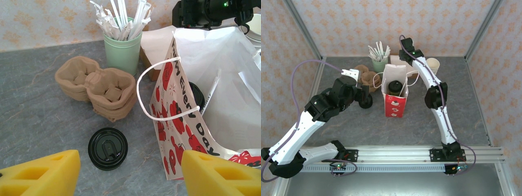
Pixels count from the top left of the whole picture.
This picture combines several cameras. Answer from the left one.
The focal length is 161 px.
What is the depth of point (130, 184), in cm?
37.8
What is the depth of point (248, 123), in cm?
27.5
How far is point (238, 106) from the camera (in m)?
0.294
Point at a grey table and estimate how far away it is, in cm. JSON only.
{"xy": [33, 114], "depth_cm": 45.9}
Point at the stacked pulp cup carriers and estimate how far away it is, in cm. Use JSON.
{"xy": [98, 87], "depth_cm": 40.3}
